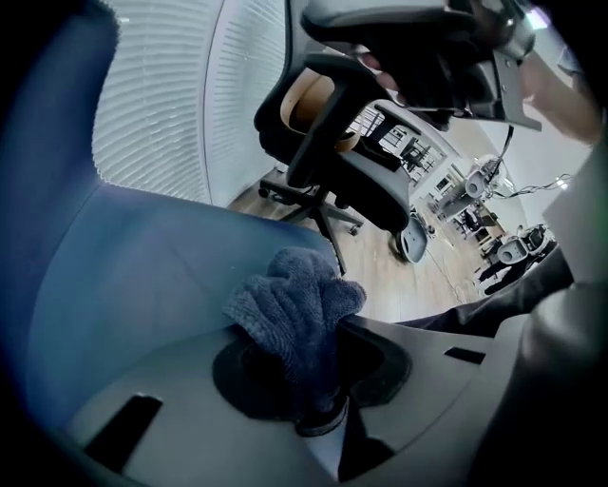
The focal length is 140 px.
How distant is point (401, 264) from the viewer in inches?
33.47

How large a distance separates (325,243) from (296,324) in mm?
120

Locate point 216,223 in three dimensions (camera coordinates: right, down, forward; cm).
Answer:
(-9.8, -2.2, 14.3)

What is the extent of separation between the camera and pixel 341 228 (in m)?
0.827

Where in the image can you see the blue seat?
(143,286)

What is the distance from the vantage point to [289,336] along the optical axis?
0.227 feet

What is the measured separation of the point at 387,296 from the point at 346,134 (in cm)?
75.4

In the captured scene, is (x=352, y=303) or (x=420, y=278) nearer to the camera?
(x=352, y=303)

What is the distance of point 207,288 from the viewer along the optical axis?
10.6 cm

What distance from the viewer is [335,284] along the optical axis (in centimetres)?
9.2

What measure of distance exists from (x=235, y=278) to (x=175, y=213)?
0.354 feet

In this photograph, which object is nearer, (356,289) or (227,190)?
(356,289)

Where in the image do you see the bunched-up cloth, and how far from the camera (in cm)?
(295, 310), 7.6 cm

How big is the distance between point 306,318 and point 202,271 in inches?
3.96

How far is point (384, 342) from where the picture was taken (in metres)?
0.052

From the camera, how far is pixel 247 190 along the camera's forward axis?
2.460 ft

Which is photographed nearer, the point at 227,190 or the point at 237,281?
the point at 237,281

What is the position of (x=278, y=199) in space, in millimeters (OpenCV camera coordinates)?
(-79, -134, 422)

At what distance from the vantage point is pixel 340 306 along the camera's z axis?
83 millimetres
